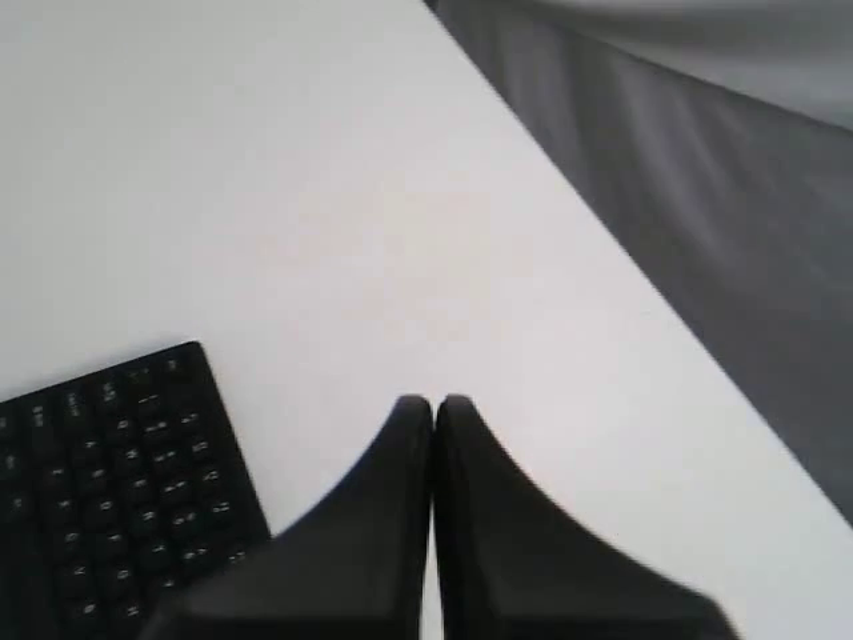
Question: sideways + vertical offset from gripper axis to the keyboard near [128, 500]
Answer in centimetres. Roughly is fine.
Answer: left 16 cm, down 16 cm

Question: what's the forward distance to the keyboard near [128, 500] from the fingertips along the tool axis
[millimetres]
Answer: approximately 203 mm

